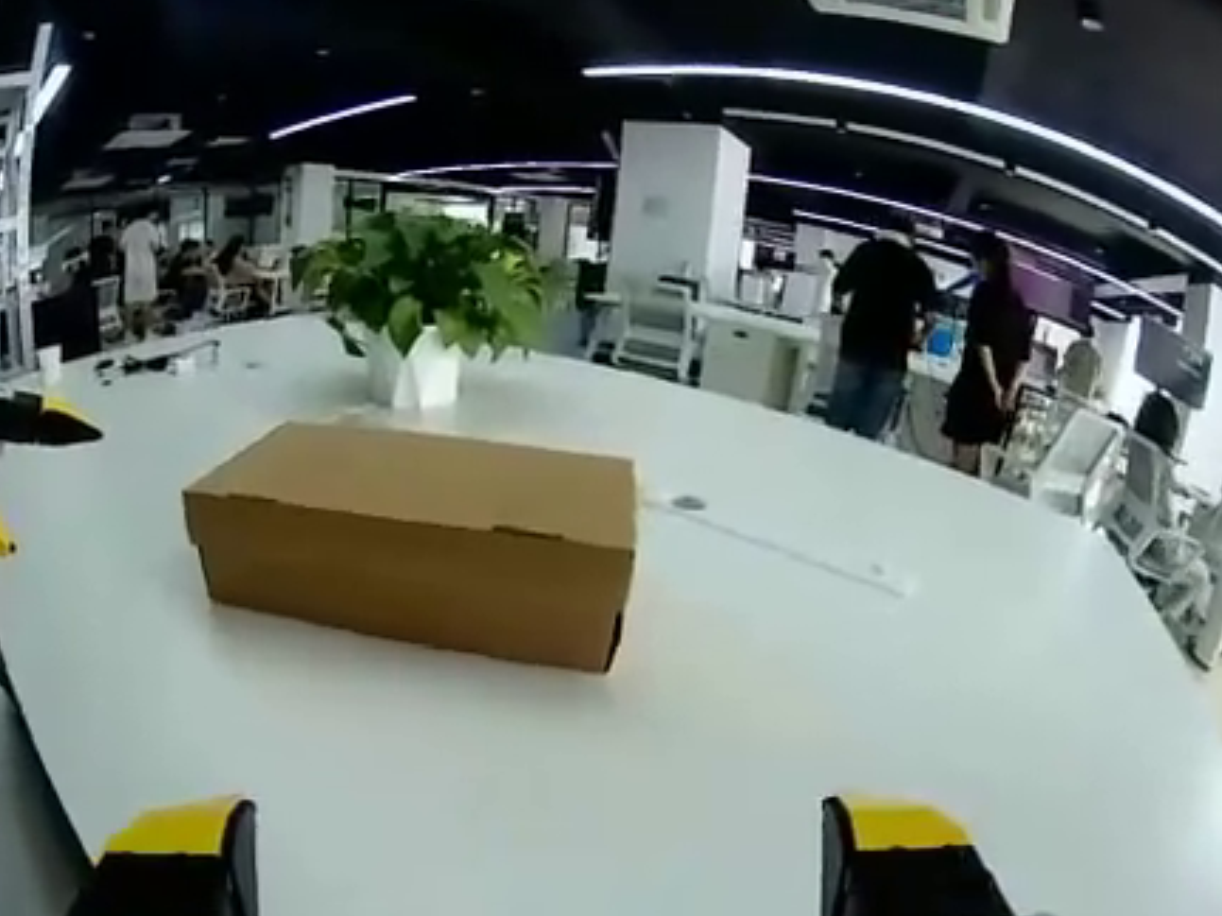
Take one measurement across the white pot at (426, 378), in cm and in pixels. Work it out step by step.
Actual size ≈ 13.2 cm
Opposite edges: (370, 372), (458, 368)
Size in the image = √((458 − 370)² + (372 − 368)²) = 88 px
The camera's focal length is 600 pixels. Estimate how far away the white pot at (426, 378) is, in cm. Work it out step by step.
Distance = focal length × actual size ÷ size in the image = 600 × 13.2 ÷ 88 = 90.0 cm
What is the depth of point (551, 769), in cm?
29.8
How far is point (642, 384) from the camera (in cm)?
114.3
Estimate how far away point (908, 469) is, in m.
0.848
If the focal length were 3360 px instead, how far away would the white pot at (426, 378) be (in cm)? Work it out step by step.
Distance = focal length × actual size ÷ size in the image = 3360 × 13.2 ÷ 88 = 504.0 cm
